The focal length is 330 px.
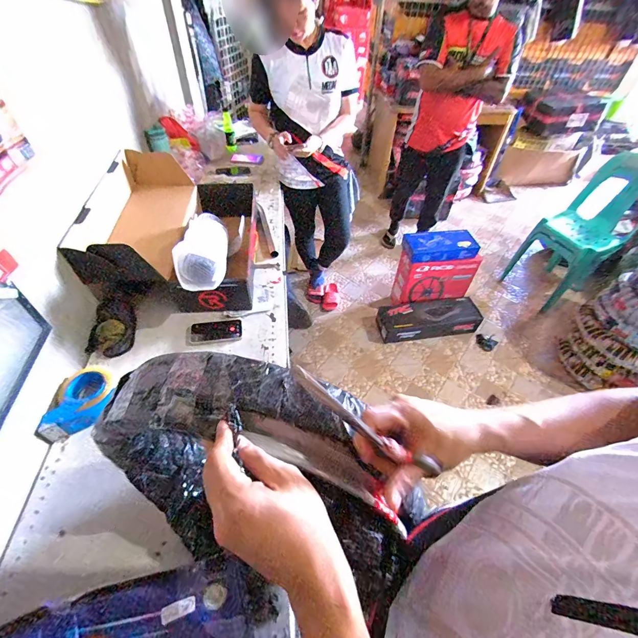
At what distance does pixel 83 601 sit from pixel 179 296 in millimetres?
665

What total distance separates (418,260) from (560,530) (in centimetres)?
157.9

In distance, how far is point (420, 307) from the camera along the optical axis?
5.939 feet

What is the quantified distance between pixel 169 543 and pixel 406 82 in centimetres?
269.9

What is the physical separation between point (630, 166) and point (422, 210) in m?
1.213

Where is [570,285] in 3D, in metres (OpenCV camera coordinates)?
(1.608, -0.218, 2.117)

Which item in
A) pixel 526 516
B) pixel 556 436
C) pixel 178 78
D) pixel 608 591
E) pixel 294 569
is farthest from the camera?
pixel 178 78

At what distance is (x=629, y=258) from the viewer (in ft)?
5.890

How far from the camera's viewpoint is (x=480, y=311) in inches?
76.58

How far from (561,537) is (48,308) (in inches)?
39.22

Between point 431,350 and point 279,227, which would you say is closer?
point 279,227

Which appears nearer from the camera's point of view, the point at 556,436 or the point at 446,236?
the point at 556,436

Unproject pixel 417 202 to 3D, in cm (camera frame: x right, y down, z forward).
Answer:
(72.4, -85.6, 243.4)

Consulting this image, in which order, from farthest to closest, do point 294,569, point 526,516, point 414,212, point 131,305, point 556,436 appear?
point 414,212 > point 131,305 > point 556,436 > point 526,516 > point 294,569

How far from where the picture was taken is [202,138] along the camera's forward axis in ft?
5.088

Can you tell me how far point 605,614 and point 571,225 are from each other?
2.275 m

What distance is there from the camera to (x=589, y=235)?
1.874 metres

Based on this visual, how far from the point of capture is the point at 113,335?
906 mm

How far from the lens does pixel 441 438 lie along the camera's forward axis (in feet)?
1.058

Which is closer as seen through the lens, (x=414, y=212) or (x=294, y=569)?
(x=294, y=569)

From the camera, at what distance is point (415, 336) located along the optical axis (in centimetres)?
183.2

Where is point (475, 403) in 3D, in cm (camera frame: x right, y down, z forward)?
(77.1, 41.6, 162.8)

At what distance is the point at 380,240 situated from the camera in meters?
2.359
